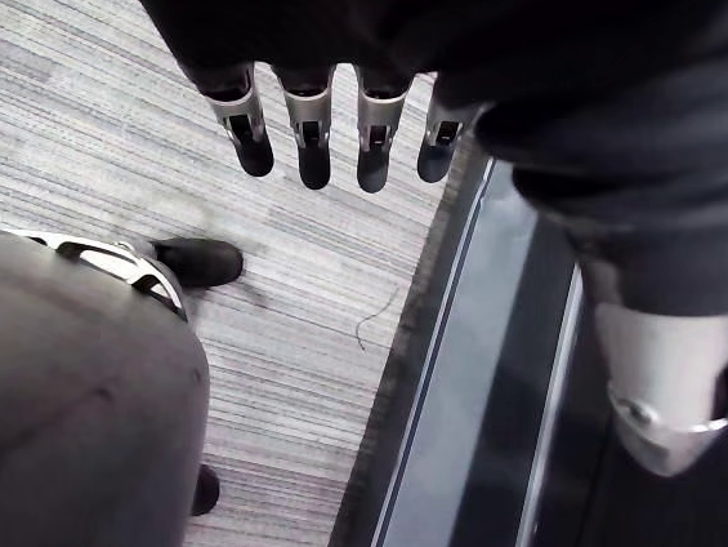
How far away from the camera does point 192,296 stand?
54.5 centimetres

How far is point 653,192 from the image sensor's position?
2.44 inches

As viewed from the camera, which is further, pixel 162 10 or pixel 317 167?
pixel 317 167

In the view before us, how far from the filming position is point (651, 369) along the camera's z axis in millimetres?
86

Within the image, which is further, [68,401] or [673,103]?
[68,401]

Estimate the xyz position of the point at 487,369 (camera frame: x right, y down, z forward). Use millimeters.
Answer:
(177, 137, 562)

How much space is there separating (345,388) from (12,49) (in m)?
0.636

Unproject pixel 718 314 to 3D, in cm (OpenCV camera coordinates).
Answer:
(6.5, 0.7, 7.2)

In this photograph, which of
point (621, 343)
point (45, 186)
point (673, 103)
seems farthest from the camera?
point (45, 186)

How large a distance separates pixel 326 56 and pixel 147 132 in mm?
556

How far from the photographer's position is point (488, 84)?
0.064 m

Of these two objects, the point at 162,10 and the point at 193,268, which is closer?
the point at 162,10

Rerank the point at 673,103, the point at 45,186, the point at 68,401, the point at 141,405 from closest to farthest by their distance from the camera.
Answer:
the point at 673,103, the point at 68,401, the point at 141,405, the point at 45,186

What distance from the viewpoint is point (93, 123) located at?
1.684 feet

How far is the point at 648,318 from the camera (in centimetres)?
7.9

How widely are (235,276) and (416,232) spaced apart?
300 millimetres

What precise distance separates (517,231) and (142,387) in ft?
1.778

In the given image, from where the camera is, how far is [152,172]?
20.97 inches

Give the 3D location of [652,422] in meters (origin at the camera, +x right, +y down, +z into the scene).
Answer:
(0.070, 0.036, 0.095)

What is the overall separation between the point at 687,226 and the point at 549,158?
0.078ft

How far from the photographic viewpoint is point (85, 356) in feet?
0.433

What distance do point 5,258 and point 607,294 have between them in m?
0.227

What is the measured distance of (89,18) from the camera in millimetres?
515
